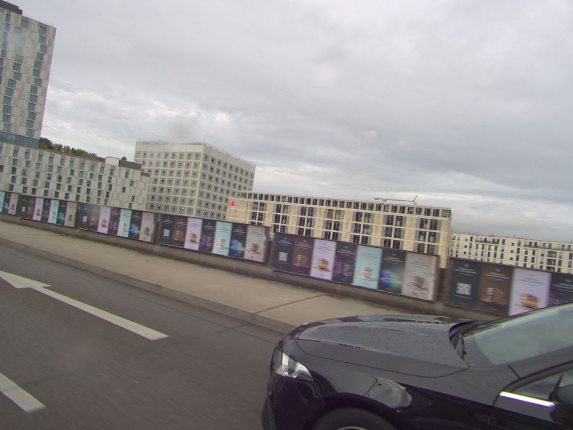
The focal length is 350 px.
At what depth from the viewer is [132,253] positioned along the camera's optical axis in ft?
33.4

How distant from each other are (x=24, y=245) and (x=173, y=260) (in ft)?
12.3

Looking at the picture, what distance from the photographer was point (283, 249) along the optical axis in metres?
8.54

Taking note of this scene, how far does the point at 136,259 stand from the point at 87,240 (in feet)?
14.1

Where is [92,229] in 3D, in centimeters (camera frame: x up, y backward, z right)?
(-49, -1197, -669)

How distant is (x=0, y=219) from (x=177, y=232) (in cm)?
1022

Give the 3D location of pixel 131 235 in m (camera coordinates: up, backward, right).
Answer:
(-0.62, -11.07, -4.94)

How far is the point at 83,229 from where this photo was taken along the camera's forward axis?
12.2 metres

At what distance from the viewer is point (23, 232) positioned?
11.7 m

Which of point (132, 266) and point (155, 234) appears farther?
point (155, 234)

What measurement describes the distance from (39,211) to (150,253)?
20.3ft

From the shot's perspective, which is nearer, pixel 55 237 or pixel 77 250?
pixel 77 250

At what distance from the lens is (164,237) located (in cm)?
1036

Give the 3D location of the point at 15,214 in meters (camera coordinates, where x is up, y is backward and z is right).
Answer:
(0.00, -14.25, -11.05)

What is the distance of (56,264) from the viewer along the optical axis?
7.81m

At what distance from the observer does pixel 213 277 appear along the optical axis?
26.6ft

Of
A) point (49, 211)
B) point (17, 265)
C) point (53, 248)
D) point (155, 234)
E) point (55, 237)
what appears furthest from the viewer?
point (49, 211)

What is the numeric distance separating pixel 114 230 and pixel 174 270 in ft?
14.3

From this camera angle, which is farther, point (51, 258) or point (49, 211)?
point (49, 211)

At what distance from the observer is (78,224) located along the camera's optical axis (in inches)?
486

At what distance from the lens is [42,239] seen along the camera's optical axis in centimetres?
1049

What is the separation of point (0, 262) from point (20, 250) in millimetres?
2075

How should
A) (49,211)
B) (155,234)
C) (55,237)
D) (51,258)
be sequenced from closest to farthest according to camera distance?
(51,258), (155,234), (55,237), (49,211)
